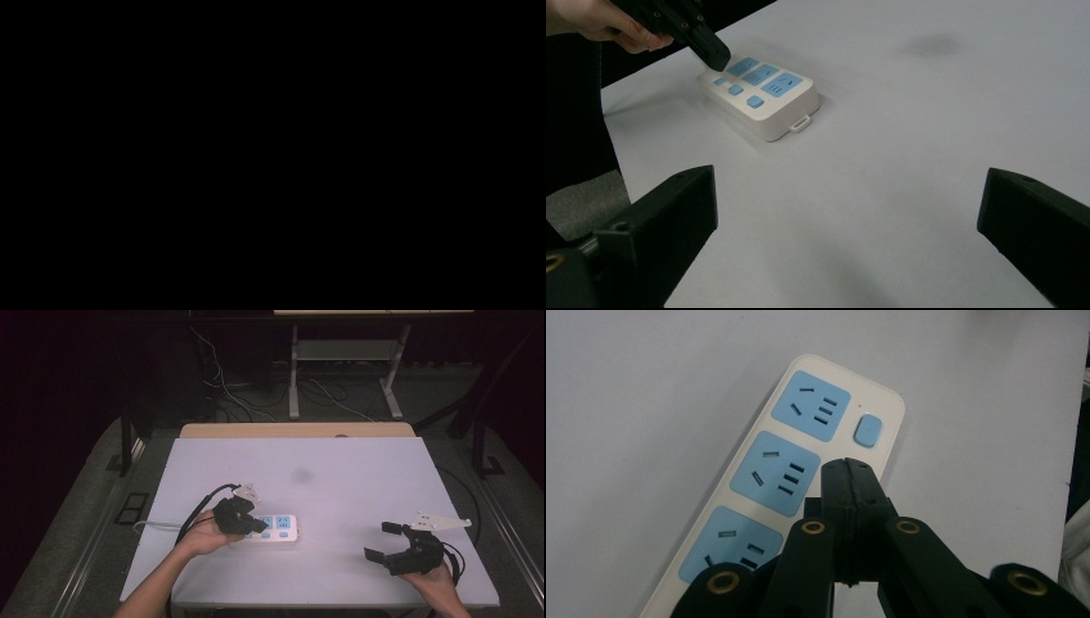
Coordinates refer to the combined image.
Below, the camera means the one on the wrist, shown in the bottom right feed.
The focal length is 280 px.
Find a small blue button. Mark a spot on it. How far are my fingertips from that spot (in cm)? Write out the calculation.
Where the fingertips would meet: at (841, 482), depth ≈ 11.4 cm
Small blue button: at (868, 429), depth ≈ 14.9 cm
Forward = object depth - fingertip depth = 14.9 - 11.4 = 3.5 cm
Right of the fingertips ≈ 1.7 cm
Down from the fingertips ≈ -2.6 cm
Total distance = sqrt(forward^2 + right^2 + down^2) = sqrt(3.5^2 + 1.7^2 + (-2.6)^2) = 4.7 cm
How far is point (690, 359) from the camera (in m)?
0.183
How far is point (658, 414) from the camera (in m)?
0.168
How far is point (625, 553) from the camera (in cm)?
14.3
